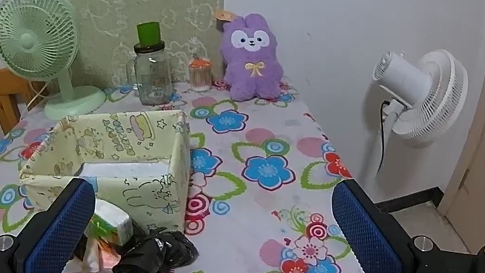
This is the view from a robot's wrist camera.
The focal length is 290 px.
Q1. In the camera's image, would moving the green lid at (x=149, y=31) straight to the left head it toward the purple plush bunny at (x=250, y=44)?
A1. No.

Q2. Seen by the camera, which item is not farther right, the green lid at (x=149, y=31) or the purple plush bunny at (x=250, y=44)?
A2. The green lid.

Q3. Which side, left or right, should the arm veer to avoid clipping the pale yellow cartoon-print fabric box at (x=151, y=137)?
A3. Right.

